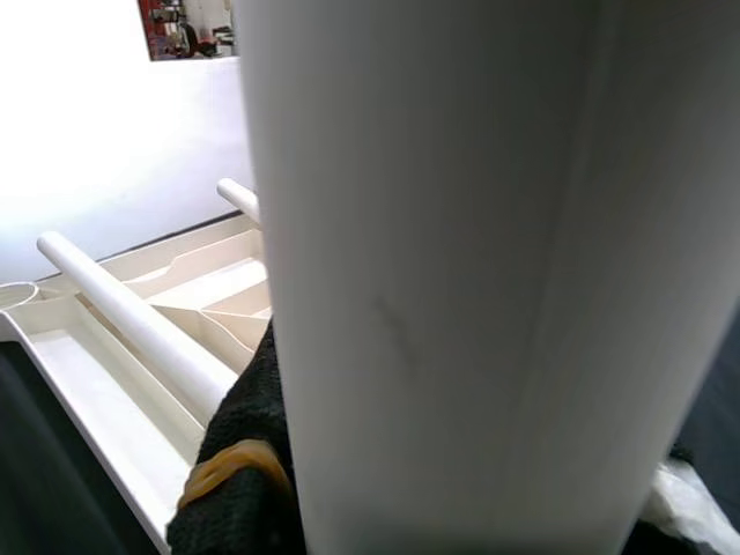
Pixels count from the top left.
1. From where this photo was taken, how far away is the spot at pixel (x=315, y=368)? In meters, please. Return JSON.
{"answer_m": 0.062}
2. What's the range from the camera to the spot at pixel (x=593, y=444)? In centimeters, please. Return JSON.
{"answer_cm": 5.8}
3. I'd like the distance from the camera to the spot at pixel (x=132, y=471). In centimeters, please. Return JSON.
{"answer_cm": 28.5}
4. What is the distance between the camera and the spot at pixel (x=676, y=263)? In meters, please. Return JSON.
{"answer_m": 0.049}
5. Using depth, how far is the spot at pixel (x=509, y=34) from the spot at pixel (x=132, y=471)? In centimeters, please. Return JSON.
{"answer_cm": 32.3}
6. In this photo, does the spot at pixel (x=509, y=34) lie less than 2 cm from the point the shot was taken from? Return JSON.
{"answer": false}
